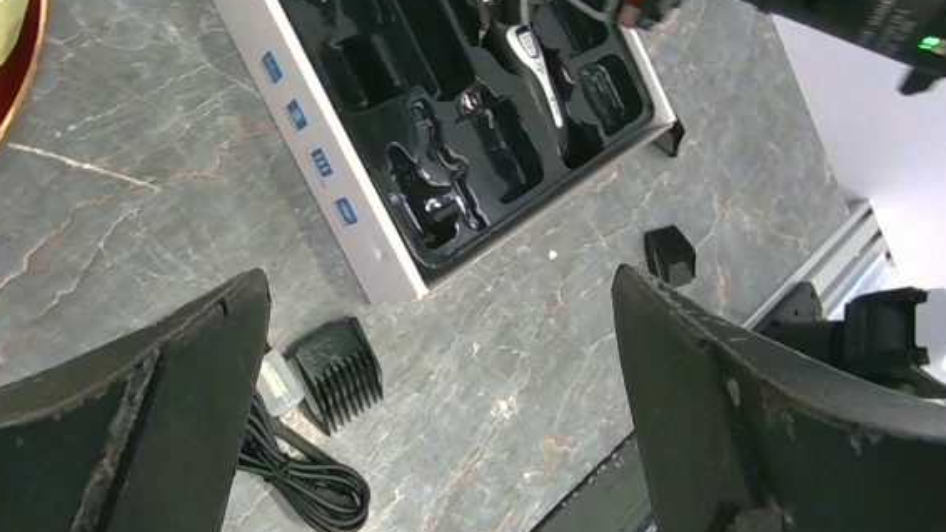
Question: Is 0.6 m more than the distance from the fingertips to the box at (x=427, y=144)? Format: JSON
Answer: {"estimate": true}

